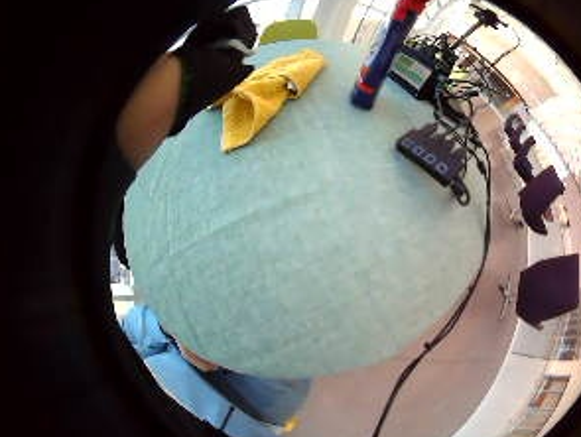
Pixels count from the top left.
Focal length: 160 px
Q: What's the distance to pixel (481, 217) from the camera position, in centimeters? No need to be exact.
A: It's 11 cm away.
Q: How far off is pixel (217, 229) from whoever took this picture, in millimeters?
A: That's 167 mm.
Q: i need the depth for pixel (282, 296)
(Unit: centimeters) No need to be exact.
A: Somewhere near 14 cm.
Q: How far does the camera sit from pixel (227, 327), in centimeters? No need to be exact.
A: It's about 14 cm away.
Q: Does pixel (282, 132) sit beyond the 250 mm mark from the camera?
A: no
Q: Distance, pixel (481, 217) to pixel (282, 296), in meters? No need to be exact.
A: Estimated: 0.29 m.
